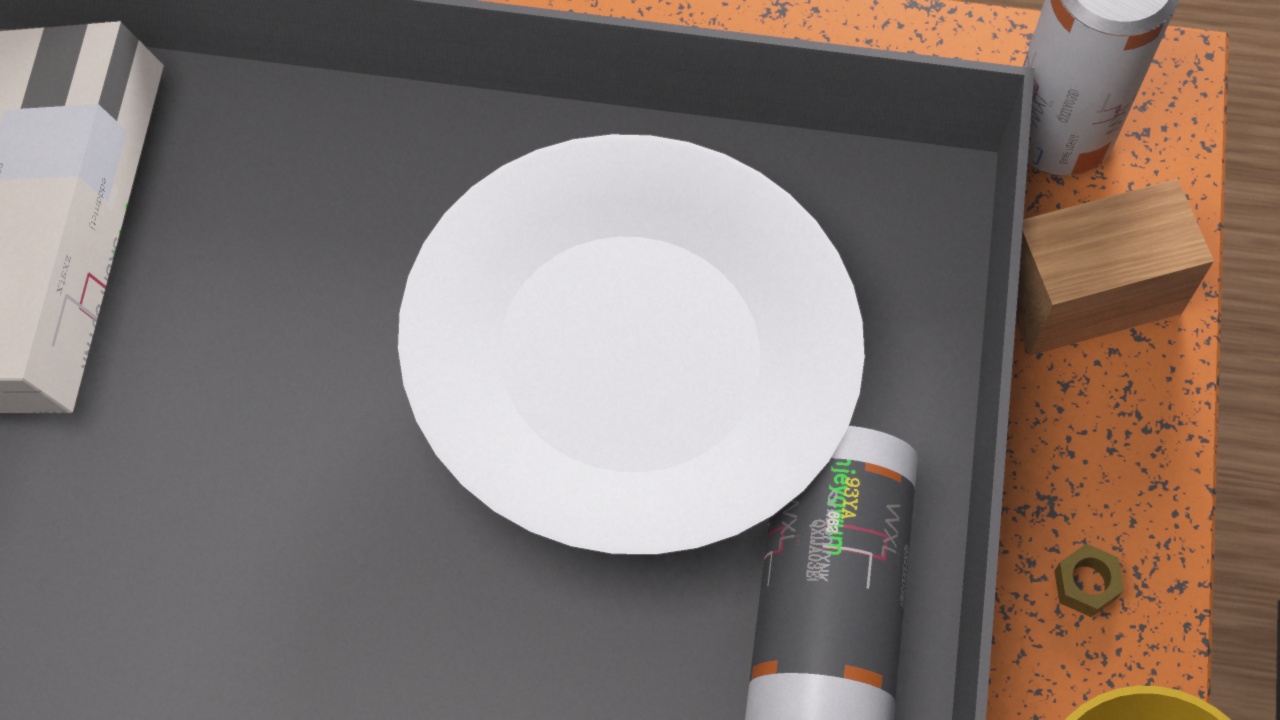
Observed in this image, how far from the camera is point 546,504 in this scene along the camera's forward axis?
850 millimetres

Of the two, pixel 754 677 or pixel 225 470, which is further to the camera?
pixel 225 470

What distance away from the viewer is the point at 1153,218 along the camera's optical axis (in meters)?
0.91

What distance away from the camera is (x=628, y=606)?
2.954ft

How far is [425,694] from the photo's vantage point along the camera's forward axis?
88.5cm

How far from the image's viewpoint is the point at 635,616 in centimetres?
89.9

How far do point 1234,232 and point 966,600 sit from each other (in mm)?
1204

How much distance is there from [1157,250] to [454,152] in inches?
12.94

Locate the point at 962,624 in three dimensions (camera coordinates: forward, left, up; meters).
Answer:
(0.888, -0.138, -0.113)

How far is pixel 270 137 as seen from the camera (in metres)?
0.99

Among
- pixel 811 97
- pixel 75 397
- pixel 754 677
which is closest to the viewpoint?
pixel 754 677

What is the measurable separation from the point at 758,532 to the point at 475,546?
0.12 meters

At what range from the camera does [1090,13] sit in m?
0.87

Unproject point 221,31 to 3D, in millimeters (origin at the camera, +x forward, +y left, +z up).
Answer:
(984, 199, 156)

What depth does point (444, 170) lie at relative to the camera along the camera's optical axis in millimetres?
982

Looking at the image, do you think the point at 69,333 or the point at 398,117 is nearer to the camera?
the point at 69,333

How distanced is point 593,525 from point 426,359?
0.10 metres
